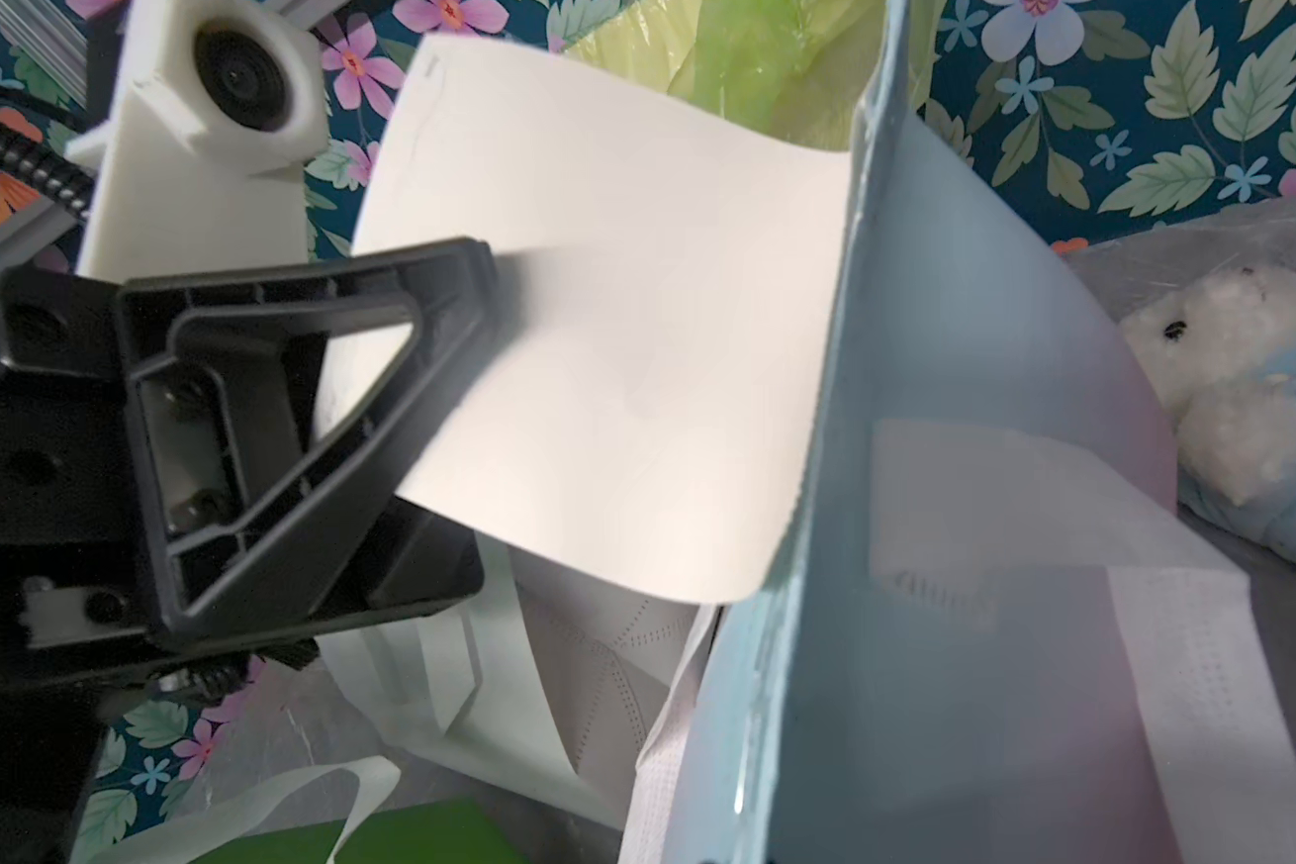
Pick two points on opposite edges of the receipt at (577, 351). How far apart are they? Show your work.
True span ≈ 7.7 cm
Edge pixels: (511, 543), (667, 97)
Span in pixels = √((667 − 511)² + (543 − 97)²) = 472 px
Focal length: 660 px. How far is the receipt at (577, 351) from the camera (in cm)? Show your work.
Distance = focal length × true span ÷ span in pixels = 660 × 7.7 ÷ 472 = 10.8 cm
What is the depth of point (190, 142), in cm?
14.4
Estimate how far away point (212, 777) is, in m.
0.665
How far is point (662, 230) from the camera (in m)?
0.112
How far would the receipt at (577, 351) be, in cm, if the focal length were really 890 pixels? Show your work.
Distance = focal length × true span ÷ span in pixels = 890 × 7.7 ÷ 472 = 14.5 cm
